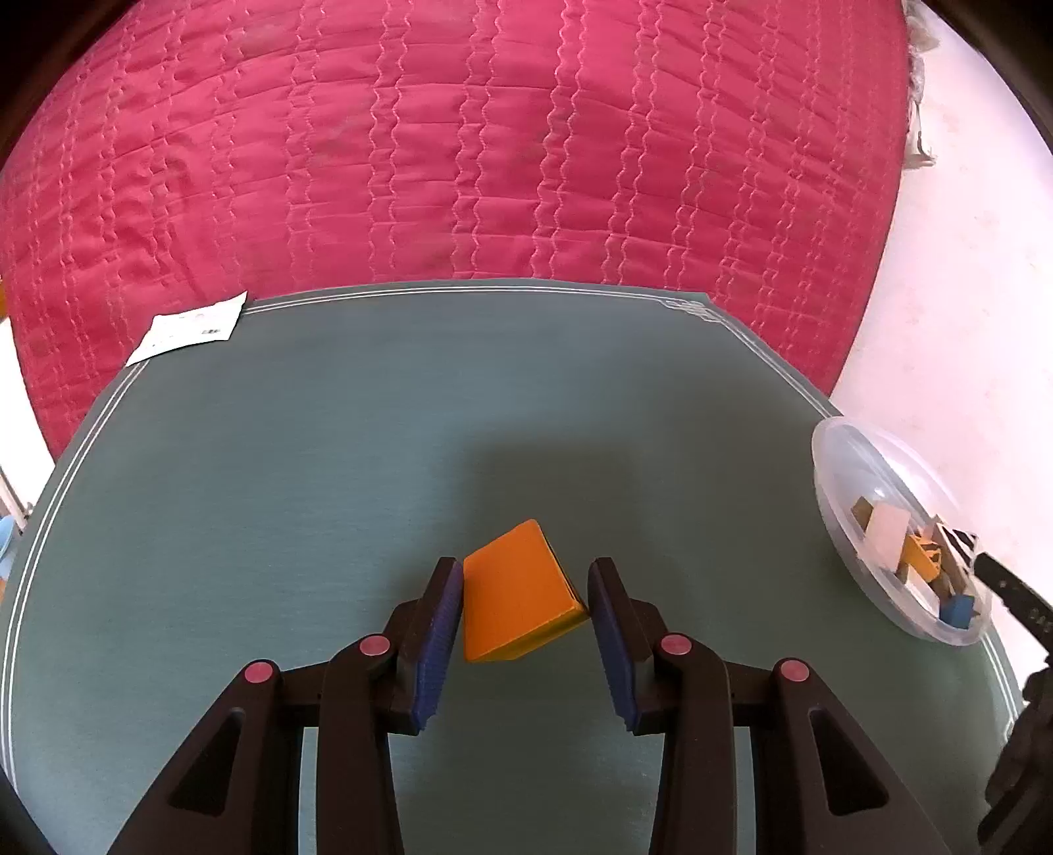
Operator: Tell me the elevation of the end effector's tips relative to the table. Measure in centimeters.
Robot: The drop is 4.7cm.
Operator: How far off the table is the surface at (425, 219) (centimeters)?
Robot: Its height is 7.7cm.
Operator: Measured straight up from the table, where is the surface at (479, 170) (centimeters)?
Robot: Its height is 14.0cm.
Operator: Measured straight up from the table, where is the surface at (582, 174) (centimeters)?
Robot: Its height is 14.9cm.
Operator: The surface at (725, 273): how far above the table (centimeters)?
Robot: Its height is 5.0cm.
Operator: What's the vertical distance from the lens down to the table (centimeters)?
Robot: It's 16.1cm up.
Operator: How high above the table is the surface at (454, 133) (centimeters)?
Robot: It's 18.6cm up.
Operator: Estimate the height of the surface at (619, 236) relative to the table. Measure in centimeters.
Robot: It's 7.3cm up.
